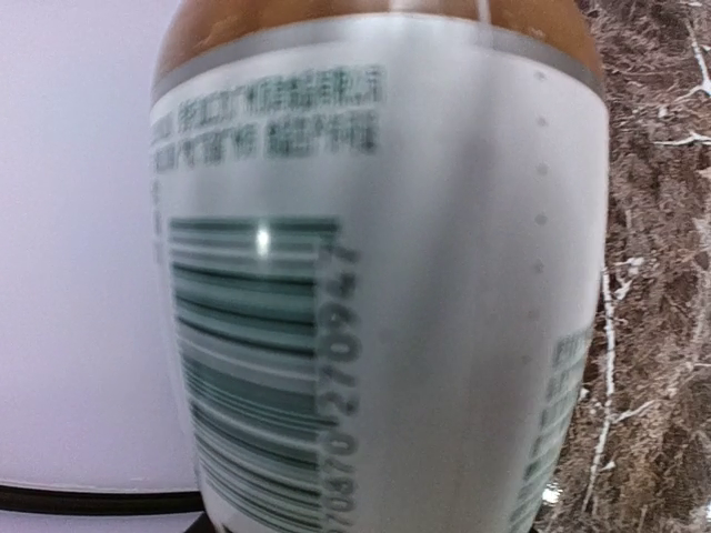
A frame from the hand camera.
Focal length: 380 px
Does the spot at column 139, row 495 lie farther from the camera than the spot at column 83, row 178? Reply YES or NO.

YES.

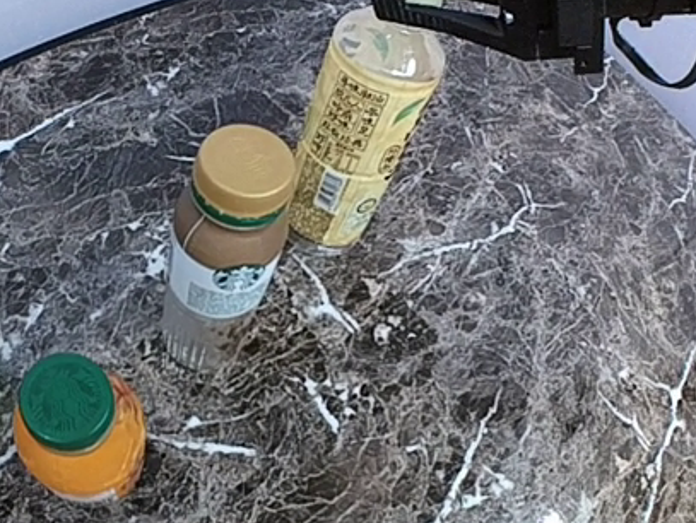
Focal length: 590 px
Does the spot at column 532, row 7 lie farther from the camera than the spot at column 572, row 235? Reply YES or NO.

NO.

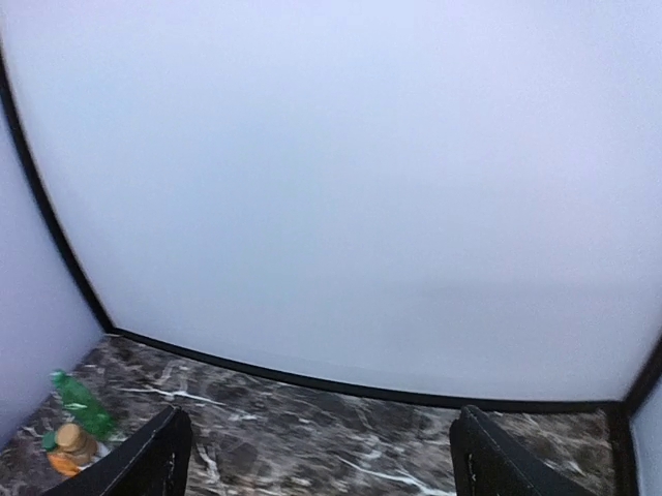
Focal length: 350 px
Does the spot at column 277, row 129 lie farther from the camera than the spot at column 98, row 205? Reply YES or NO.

NO.

